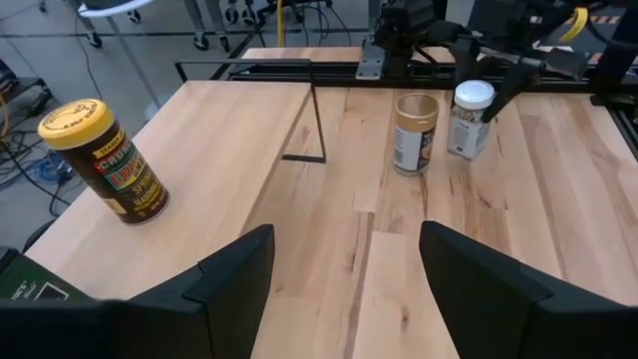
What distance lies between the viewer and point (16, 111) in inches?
84.29

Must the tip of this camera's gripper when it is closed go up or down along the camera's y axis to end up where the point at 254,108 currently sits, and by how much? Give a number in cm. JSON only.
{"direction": "up", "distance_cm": 11.4}

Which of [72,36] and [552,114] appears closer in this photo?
[552,114]

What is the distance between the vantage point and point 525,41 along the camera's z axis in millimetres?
369

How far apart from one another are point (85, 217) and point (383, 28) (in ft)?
1.768

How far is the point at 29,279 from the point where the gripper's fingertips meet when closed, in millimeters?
219

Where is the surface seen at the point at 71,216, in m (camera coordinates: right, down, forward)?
(-0.248, 0.034, 0.317)

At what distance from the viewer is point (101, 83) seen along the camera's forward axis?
236.6cm

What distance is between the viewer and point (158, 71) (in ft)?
7.820

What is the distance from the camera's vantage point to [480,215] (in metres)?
0.435

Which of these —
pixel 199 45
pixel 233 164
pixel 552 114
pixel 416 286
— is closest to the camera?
pixel 233 164

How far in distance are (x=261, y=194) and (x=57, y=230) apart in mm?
199

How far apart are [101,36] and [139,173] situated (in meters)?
3.592

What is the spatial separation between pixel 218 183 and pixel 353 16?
2723 millimetres

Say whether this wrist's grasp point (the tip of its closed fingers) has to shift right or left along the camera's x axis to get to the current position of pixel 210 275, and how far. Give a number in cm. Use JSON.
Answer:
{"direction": "left", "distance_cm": 3.4}

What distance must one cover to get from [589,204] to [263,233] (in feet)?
1.643

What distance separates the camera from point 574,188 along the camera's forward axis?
0.447m

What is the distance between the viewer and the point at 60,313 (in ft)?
0.114

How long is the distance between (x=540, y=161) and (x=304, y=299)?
1.337 ft

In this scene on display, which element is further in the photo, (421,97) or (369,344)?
(421,97)

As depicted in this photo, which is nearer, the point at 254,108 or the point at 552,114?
the point at 254,108

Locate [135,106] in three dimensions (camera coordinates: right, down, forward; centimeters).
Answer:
(-121.4, -49.9, 208.8)

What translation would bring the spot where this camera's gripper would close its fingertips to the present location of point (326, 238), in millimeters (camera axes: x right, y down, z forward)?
(-3, 57, 330)

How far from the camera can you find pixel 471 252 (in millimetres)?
82

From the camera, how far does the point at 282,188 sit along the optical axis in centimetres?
51.2

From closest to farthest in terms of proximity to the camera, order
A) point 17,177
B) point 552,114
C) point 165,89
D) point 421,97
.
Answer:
point 421,97, point 552,114, point 17,177, point 165,89

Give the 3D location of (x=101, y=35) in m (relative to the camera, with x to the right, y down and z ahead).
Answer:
(-2.071, -1.386, 3.002)
